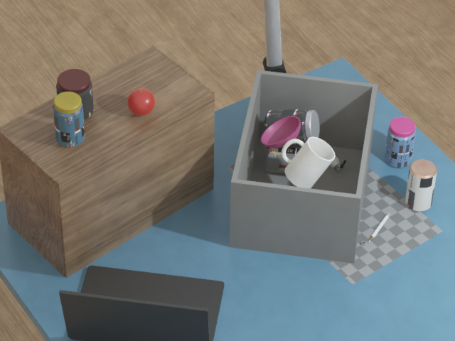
Between the surface at 327,258 and the surface at 119,52, which is nearer the lens?
The surface at 327,258.
How far from the camera would you say the bowl at 281,132 is?
12.8 feet.
In this photo, does the mug at 308,161 lie less than 20 feet from the point the shot was taken from?
Yes.
What distance is the laptop at 140,314 from the camera at?
11.4 feet.
Report the depth value at the jar at 68,119.
11.7 feet.
distance from camera to the surface at 309,253?
12.5 feet.
Compute the norm of the vector from the mug at 308,161 to the jar at 68,119.
1.9 feet.
Can you measure the bowl at 281,132 to the laptop at 140,314?
2.2 feet.
